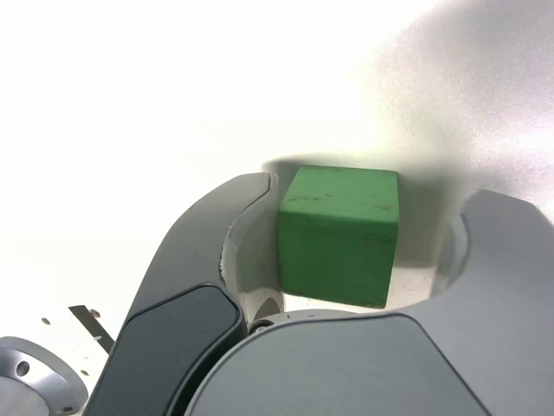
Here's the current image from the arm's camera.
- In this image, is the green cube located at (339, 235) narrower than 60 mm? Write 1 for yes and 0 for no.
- 1
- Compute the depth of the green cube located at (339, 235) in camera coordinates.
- about 11.3 cm
